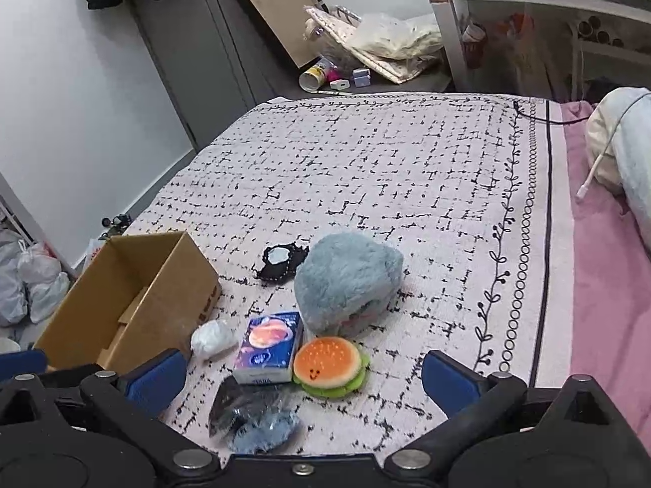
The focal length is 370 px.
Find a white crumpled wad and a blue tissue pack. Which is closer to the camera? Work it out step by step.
White crumpled wad: pixel (212, 338), depth ≈ 35.2 cm
Blue tissue pack: pixel (269, 348), depth ≈ 30.7 cm
Comparison: 30.7 < 35.2
Answer: blue tissue pack
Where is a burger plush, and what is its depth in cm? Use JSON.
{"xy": [329, 364], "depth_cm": 27.9}
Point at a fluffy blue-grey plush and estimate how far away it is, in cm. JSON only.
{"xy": [345, 282], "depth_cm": 28.4}
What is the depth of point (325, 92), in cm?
87.7
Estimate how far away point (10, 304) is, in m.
1.205
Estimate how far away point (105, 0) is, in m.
1.070
